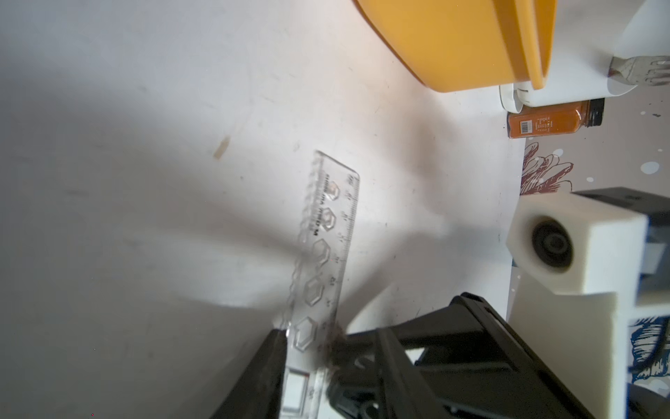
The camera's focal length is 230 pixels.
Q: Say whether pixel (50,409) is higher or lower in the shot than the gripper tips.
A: Lower
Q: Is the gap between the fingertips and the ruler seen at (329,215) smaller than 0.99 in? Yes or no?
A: No
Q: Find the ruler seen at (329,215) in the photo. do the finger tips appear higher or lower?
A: Lower
